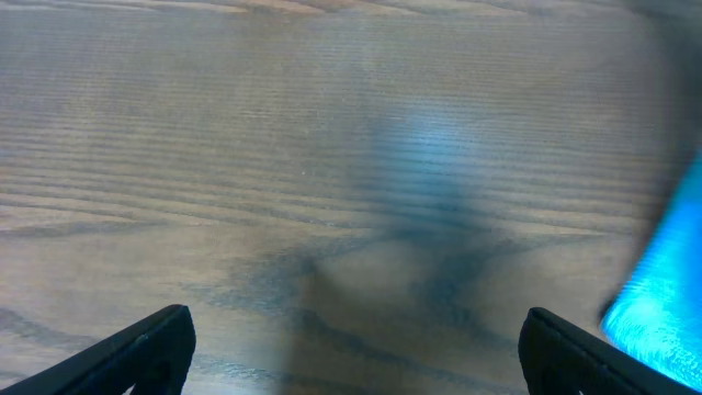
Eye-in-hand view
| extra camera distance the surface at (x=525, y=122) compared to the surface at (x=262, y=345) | 0.053 m |
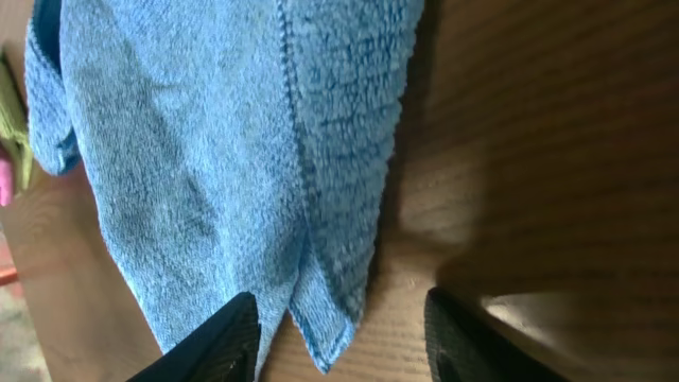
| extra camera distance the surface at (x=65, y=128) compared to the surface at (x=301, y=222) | 0.078 m |
